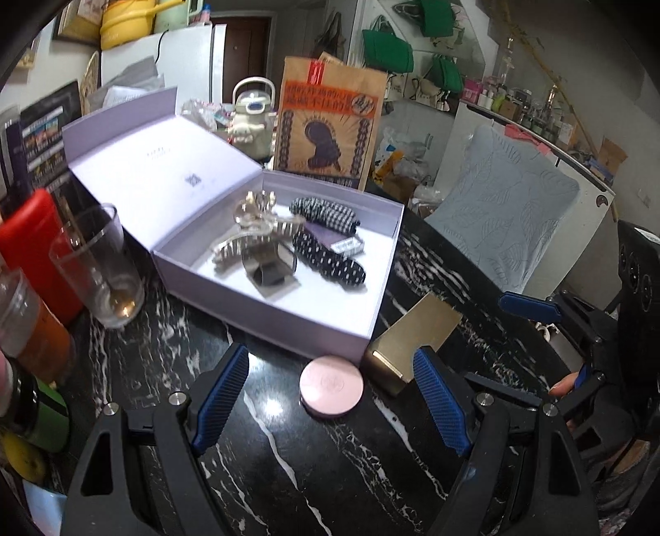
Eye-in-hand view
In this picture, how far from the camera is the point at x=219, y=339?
8.7 inches

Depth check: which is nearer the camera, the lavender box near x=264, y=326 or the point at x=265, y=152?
the lavender box near x=264, y=326

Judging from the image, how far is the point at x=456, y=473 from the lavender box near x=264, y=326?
8.7 inches

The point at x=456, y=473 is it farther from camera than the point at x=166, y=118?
no

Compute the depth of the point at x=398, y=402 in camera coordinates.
7.9 inches

